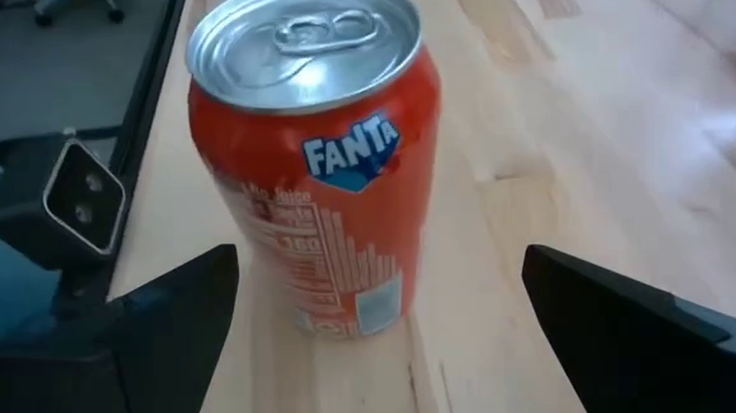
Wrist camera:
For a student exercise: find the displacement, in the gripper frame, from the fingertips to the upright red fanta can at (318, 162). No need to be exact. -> About 2 centimeters left, 3 centimeters up and 1 centimeter back.
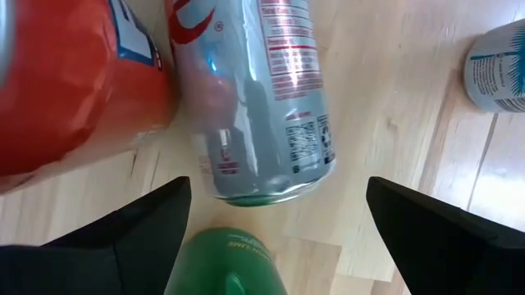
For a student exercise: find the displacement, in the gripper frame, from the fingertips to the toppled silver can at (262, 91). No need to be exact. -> About 1 centimeter left, 4 centimeters up and 0 centimeters forward.
